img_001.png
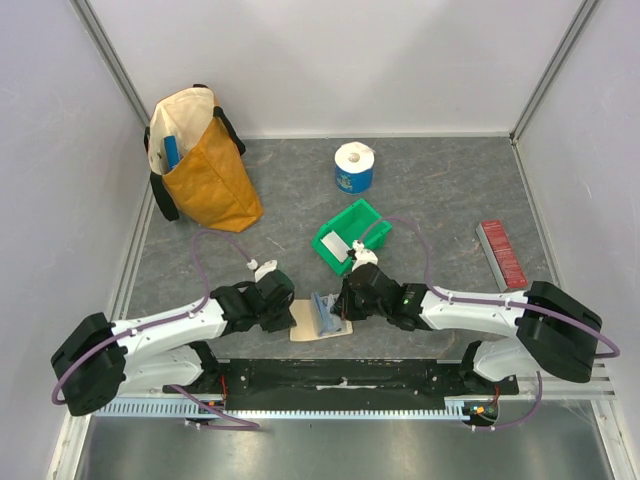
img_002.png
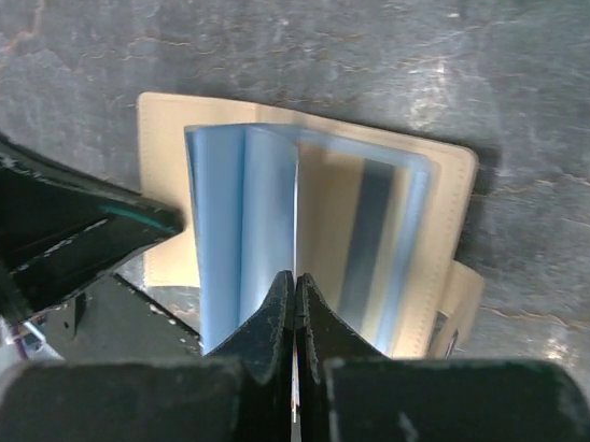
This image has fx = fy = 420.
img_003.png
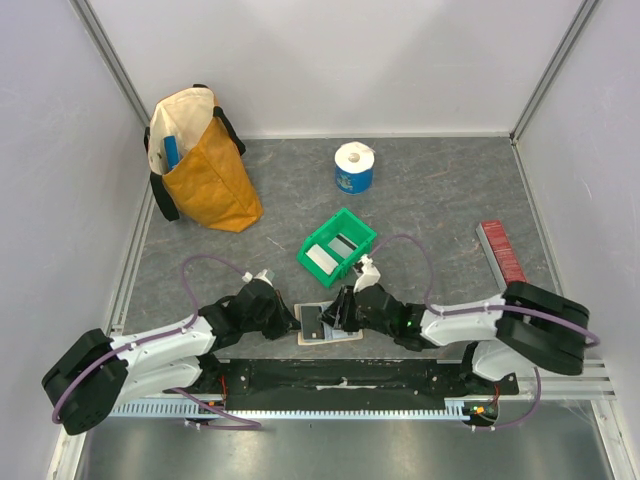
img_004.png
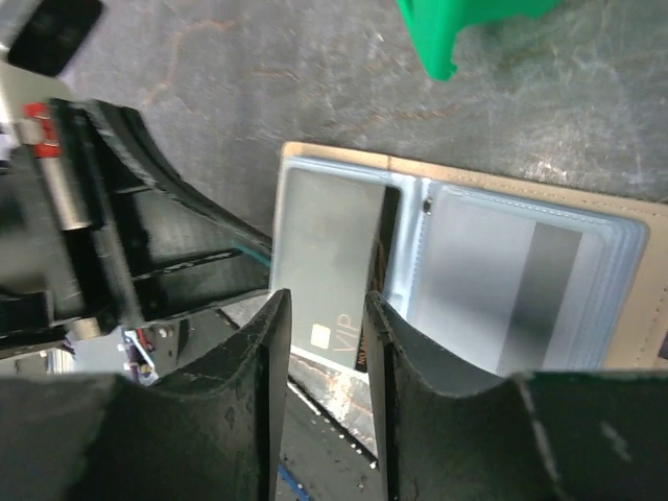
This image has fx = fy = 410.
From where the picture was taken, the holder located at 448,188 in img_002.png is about 149 mm away.
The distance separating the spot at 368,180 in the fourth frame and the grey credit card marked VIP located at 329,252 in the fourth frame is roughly 37 mm.
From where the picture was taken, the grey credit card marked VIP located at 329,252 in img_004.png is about 183 mm away.
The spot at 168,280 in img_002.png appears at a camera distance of 237 mm.
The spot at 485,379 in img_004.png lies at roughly 72 mm from the camera.
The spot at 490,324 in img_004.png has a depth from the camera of 141 mm.
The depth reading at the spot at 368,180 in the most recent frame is 169 mm.
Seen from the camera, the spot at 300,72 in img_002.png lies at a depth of 183 mm.
